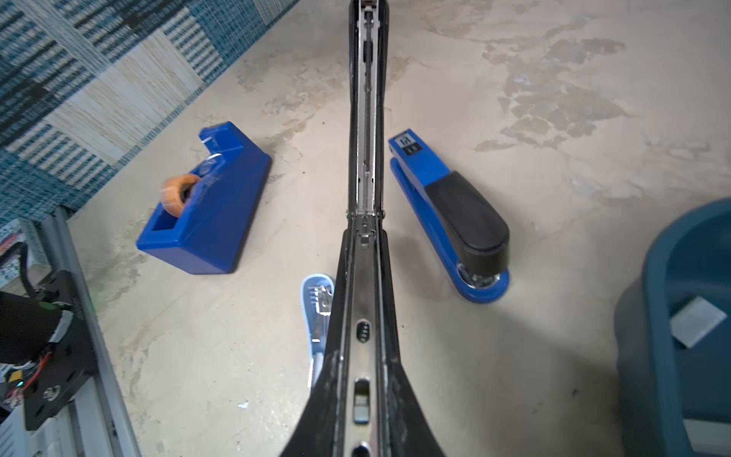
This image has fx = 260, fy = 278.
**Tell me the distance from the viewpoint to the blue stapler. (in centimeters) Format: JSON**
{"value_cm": 16.0}

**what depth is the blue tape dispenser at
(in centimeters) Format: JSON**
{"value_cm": 24.3}

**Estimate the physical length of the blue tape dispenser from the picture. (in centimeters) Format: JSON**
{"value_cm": 15.2}

